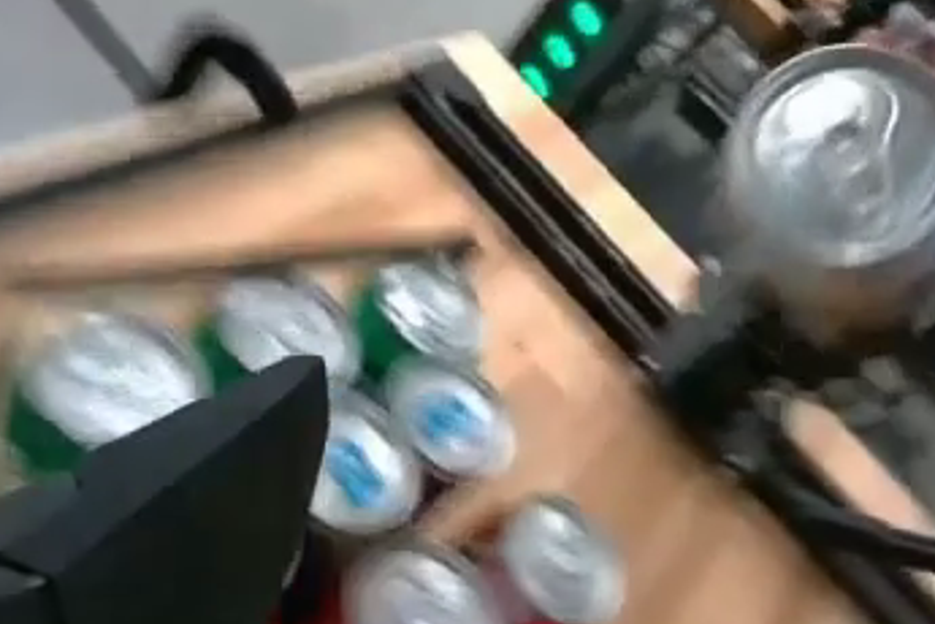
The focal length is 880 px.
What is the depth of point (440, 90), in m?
0.781
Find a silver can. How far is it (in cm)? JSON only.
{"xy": [367, 478], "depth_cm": 30.9}
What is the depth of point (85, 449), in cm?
26.9
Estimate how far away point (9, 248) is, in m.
0.473
